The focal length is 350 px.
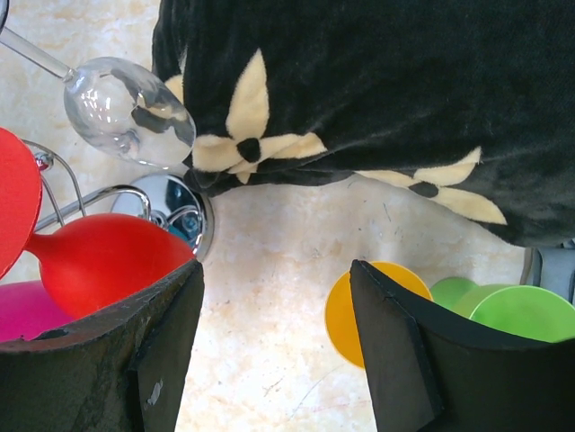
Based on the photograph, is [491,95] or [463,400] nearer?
[463,400]

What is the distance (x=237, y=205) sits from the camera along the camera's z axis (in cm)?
46.4

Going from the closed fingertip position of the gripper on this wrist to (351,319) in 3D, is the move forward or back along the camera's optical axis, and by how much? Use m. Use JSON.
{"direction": "forward", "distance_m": 0.118}

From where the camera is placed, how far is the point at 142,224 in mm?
227

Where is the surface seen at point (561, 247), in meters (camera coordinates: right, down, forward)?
(0.298, 0.032, 0.379)

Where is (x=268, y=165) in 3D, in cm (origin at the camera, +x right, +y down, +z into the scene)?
(-2.0, -5.6, 37.0)

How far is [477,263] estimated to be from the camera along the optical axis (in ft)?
1.35

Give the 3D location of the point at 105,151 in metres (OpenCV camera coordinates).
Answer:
(-0.133, -0.049, 0.255)

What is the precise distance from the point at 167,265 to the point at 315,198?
0.841 feet

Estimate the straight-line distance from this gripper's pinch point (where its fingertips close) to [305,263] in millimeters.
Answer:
297

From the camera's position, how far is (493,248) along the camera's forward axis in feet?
1.34

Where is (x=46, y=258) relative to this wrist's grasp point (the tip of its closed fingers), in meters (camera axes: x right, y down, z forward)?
(-0.117, 0.000, 0.025)

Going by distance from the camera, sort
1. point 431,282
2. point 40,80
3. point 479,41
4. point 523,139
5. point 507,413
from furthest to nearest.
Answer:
point 40,80
point 431,282
point 523,139
point 479,41
point 507,413

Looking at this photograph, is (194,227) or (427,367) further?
(194,227)

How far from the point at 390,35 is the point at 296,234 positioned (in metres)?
0.25

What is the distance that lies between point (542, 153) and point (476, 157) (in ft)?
0.15

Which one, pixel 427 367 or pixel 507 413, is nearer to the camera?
pixel 507 413

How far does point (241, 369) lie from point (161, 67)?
0.36 metres

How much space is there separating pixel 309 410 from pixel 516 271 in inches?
11.57

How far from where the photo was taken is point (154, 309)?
0.306ft

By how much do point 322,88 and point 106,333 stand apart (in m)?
0.27

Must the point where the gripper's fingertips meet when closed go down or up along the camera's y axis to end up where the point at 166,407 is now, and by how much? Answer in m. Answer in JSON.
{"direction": "down", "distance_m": 0.034}

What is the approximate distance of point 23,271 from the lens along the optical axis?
503mm

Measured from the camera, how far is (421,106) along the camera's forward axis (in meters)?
0.28

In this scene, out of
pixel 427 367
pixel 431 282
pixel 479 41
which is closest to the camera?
pixel 427 367

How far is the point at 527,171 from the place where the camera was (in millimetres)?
287

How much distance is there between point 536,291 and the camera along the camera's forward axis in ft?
0.83
